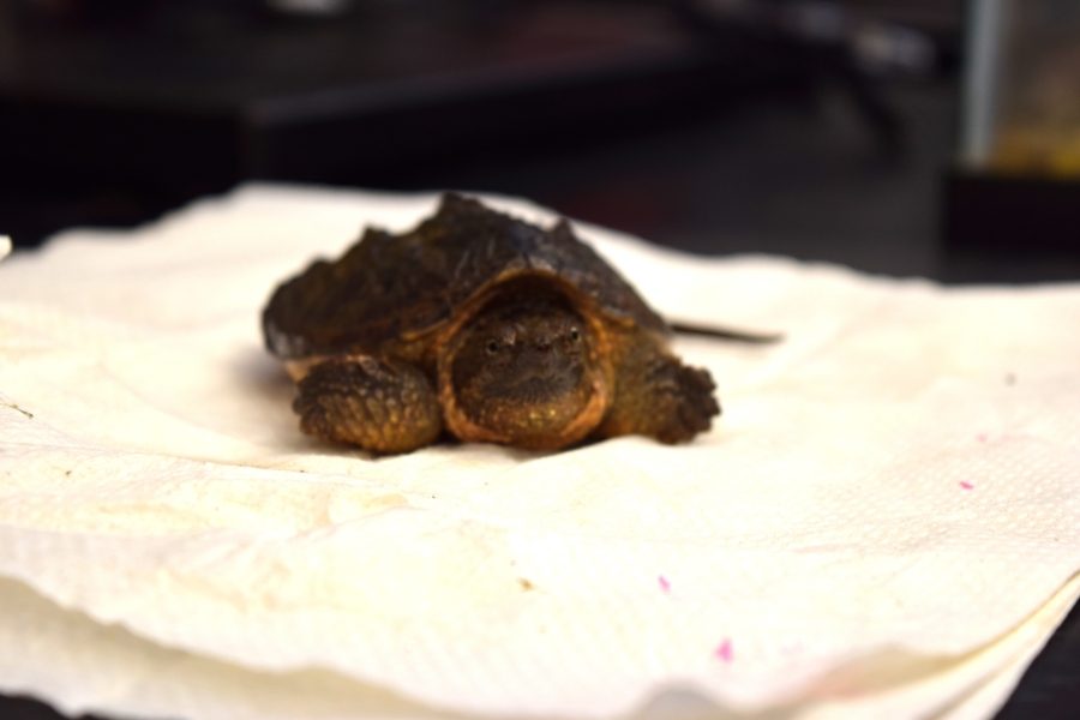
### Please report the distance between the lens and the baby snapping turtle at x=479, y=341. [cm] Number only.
28.9

